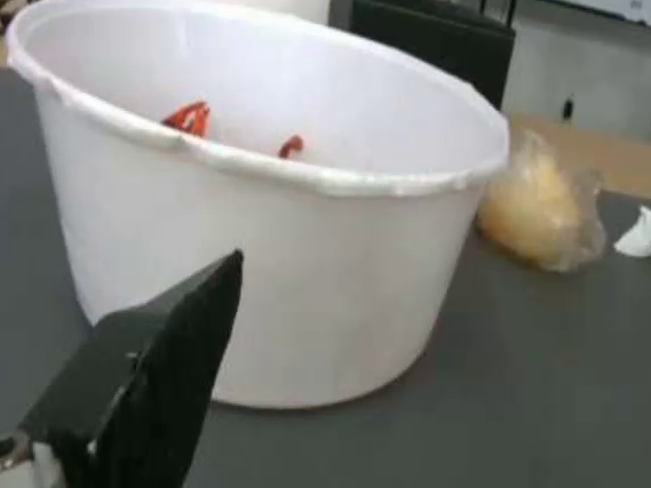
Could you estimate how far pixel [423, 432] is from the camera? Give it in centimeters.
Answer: 24.1
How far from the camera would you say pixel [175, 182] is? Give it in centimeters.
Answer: 19.3
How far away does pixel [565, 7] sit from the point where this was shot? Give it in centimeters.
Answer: 270.6
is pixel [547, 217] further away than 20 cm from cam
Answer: yep
